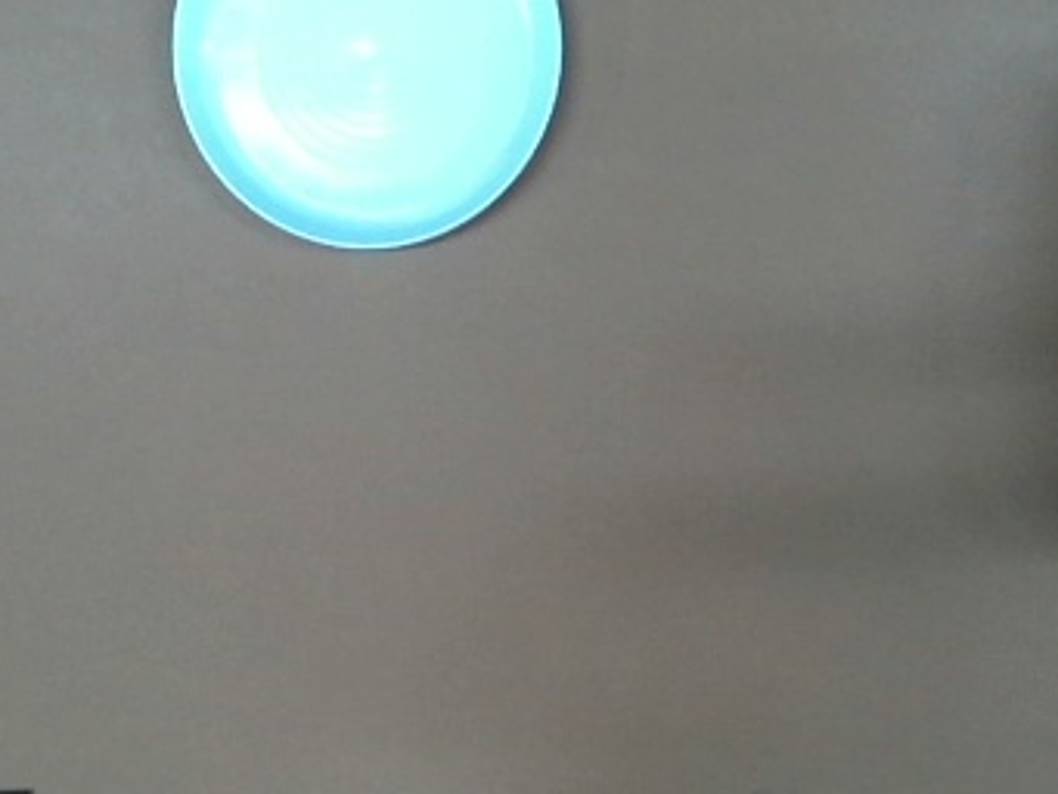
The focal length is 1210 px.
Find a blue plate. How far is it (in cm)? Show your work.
Location: (367, 7)
Endpoints: (175, 46), (560, 46)
Apparent size = 560 - 175 = 385 px
Physical size ~ 18.3 cm
Distance from the camera = focal length * physical size / apparent size = 1210 * 18.3 / 385 = 57.5 cm
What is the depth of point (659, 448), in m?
0.61
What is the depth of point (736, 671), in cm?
62.8
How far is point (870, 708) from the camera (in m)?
0.63
